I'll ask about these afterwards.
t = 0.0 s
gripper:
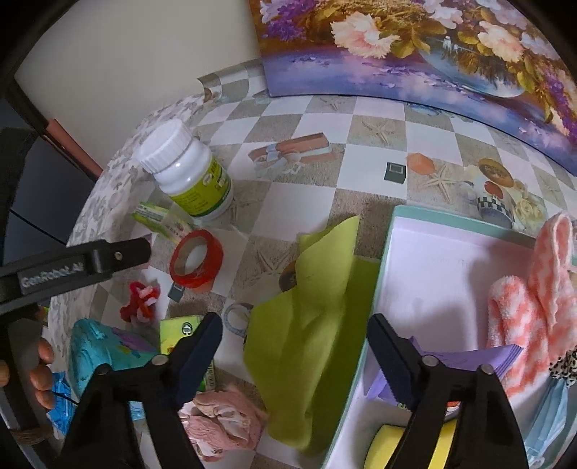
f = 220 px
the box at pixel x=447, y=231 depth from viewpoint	14.1 centimetres
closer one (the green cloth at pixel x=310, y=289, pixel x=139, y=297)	the green cloth at pixel x=310, y=289
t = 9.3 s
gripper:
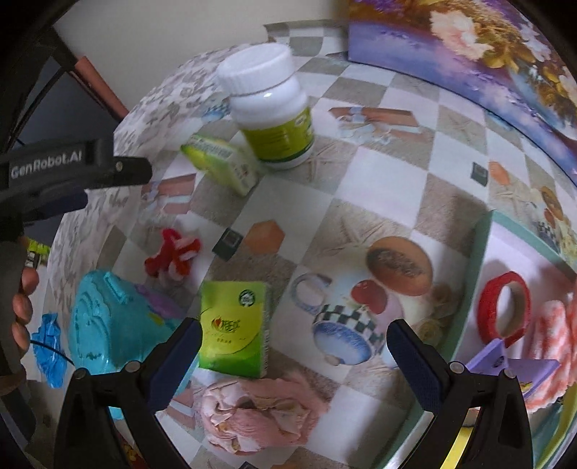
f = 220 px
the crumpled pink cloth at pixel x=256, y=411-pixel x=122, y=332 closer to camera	pixel x=122, y=332
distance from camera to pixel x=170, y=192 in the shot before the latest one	16.7 centimetres
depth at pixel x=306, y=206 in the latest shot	17.0 centimetres
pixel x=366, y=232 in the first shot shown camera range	17.2 centimetres
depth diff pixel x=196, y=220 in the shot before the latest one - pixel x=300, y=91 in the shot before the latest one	-4.0 centimetres
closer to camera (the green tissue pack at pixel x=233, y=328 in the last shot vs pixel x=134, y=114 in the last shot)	the green tissue pack at pixel x=233, y=328 in the last shot
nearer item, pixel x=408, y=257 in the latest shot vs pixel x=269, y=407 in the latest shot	pixel x=269, y=407 in the latest shot
